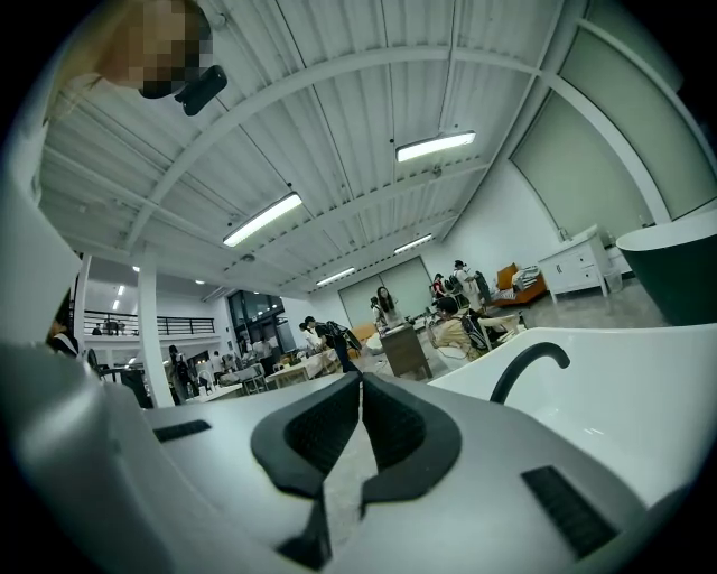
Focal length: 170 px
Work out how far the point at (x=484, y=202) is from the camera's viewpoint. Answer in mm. 3152 mm.
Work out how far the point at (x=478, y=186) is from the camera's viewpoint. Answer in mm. 3067 mm.
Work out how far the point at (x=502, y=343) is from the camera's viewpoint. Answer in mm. 1046 mm.
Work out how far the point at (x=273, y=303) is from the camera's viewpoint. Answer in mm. 4545 mm.
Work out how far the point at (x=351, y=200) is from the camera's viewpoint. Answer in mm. 2617 mm.
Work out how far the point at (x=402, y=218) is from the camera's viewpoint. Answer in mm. 3831 mm.
